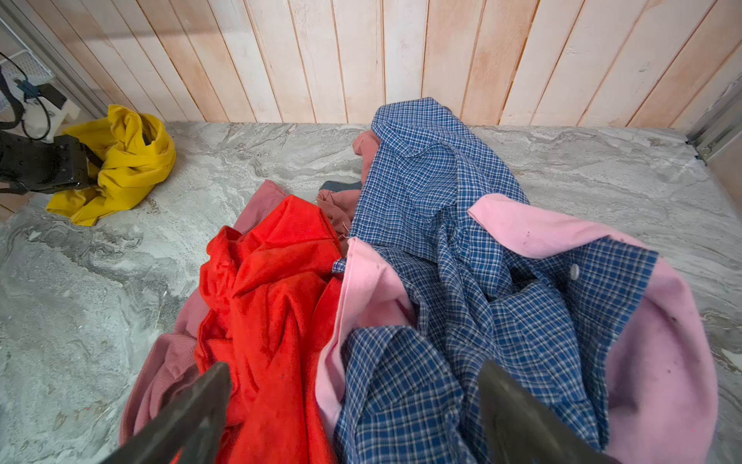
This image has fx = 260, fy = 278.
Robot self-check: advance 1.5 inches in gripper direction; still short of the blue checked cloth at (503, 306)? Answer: yes
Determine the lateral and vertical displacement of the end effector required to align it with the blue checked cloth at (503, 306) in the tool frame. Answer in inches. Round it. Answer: right: 5 / down: 2
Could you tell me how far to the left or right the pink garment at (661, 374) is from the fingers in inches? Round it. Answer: right: 8
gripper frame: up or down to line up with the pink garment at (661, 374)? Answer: down
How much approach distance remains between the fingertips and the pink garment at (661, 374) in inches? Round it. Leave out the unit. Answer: 2
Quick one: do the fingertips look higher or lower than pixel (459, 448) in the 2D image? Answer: higher
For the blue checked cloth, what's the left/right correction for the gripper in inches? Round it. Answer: right: 5
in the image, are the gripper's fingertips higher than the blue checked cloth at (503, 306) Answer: no
